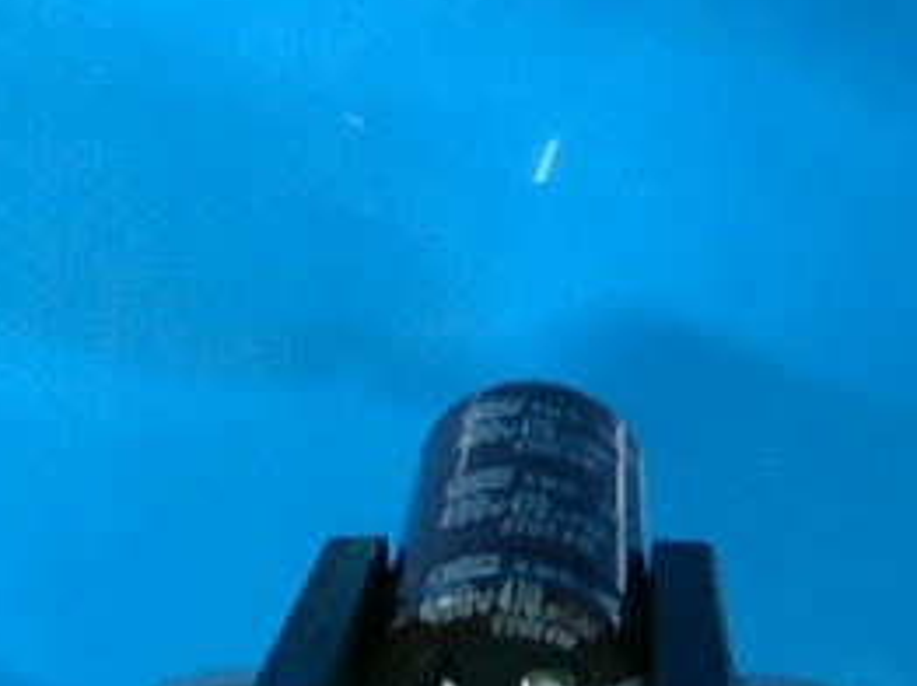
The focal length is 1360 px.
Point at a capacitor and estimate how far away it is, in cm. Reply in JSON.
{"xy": [512, 603], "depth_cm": 13.3}
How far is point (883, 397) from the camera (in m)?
0.22
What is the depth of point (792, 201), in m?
0.21
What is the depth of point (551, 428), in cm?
16.1
